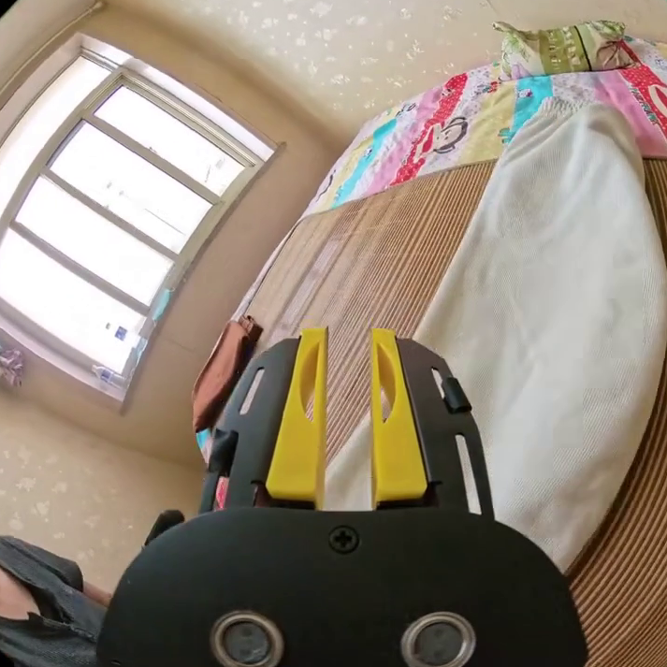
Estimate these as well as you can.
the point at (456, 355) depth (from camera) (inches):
12
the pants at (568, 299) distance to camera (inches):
8
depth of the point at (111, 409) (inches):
53
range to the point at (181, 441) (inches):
63
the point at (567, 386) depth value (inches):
7
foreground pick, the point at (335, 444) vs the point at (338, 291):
point at (335, 444)
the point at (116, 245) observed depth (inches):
53
